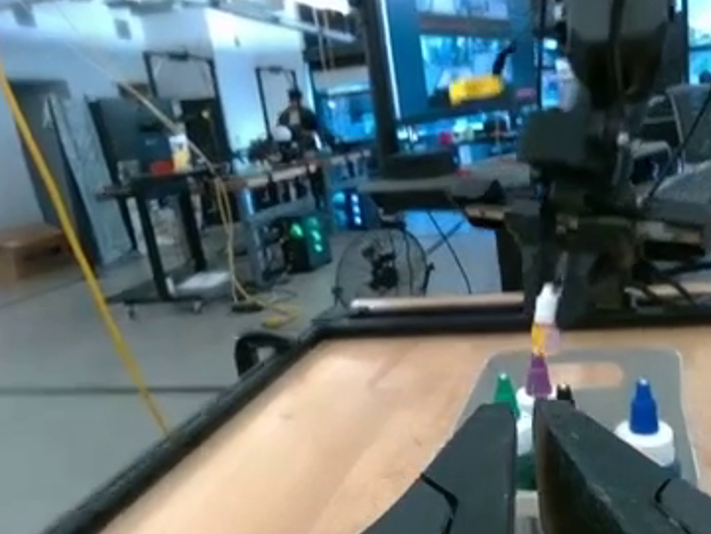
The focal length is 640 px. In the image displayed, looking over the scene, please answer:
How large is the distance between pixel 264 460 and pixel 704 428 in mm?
363

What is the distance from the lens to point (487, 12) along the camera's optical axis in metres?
1.565

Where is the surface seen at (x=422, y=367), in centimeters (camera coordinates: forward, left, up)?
(69.6, -7.5, -11.1)

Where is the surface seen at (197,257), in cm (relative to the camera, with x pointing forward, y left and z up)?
(504.8, 115.1, 6.4)

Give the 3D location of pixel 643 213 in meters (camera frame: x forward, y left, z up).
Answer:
(0.390, -0.185, 0.035)

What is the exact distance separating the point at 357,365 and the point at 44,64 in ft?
18.321

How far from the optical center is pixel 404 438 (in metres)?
0.540

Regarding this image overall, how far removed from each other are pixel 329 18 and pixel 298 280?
7.297 ft

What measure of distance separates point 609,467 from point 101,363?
158.72 inches

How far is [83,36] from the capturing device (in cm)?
547.7

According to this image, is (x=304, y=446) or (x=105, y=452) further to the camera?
(x=105, y=452)

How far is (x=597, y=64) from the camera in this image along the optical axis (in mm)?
376

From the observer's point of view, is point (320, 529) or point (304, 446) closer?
point (320, 529)

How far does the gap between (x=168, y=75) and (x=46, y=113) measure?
3.725 ft

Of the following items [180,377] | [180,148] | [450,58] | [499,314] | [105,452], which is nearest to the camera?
[499,314]

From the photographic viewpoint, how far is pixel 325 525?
1.436 ft

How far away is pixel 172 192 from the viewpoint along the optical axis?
4494 millimetres

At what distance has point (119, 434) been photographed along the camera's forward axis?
9.193 feet

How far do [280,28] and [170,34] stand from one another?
34.10 inches

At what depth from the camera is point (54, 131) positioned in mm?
5233

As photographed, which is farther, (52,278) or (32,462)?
(52,278)

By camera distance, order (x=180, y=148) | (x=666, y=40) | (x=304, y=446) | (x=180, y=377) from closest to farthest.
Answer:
(x=666, y=40), (x=304, y=446), (x=180, y=377), (x=180, y=148)

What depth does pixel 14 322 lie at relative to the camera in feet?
16.826
